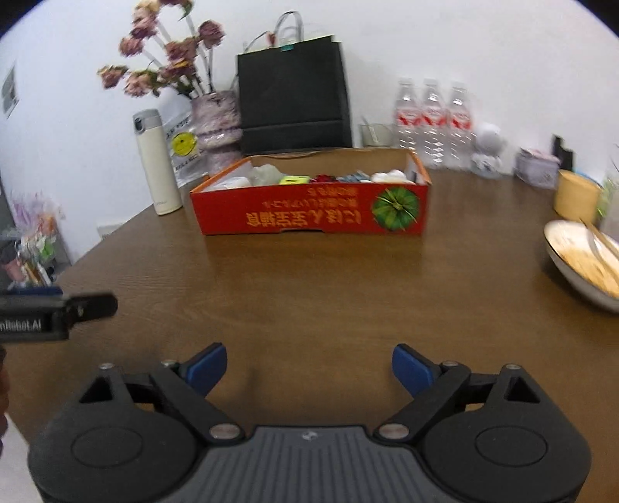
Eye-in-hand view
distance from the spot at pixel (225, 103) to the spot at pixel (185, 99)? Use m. Around 0.219 m
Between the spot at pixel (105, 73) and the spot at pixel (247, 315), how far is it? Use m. Around 0.768 m
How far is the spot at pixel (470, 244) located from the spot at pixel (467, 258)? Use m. Around 0.037 m
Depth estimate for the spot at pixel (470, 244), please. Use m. Around 0.320 m
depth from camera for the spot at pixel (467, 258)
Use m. Around 0.296 m
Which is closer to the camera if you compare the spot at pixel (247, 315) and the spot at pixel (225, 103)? The spot at pixel (247, 315)
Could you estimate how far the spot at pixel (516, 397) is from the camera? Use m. Around 0.070 m
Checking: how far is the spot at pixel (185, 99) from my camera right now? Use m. Around 0.689 m
